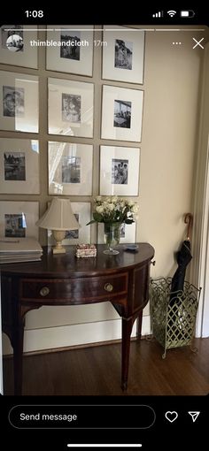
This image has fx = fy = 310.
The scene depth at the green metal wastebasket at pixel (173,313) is 2.24 meters.
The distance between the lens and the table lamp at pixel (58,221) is 1.83 meters.
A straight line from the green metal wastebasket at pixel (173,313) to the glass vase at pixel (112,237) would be 0.76 meters long.
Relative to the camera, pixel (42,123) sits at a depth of 1.99 meters.
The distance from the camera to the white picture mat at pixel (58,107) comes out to 2.00 meters.
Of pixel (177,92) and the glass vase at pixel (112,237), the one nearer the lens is the glass vase at pixel (112,237).
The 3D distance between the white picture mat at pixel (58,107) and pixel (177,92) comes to 0.89 meters.
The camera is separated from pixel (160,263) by 2.46 meters.
